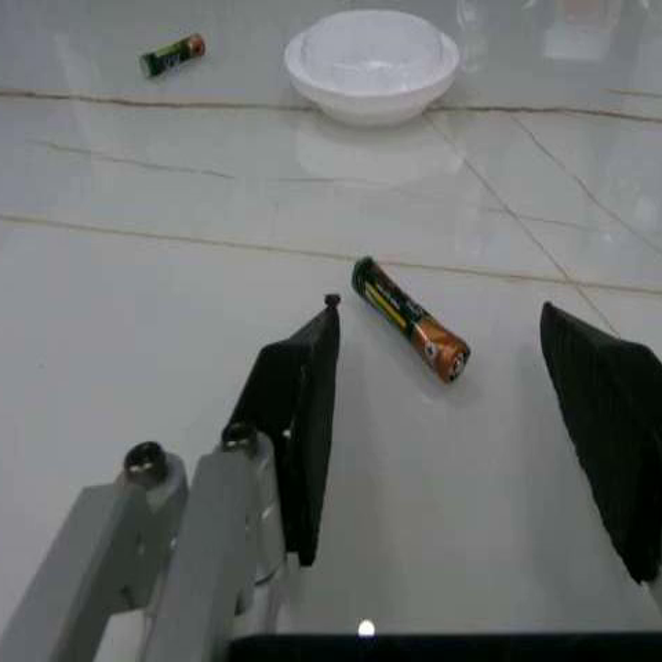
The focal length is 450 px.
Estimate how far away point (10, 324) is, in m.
0.137
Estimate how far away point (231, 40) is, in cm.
30.4
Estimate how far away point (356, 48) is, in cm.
27.6
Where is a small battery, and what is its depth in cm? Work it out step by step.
Pixel: (186, 48)
Opposite edges: (142, 68), (205, 43)
Span in the image = sqrt((205 - 142)^2 + (68 - 43)^2) = 68 px
True span ≈ 4.3 cm
Distance from the camera = focal length * true span / span in the image = 450 * 4.3 / 68 = 28.5 cm
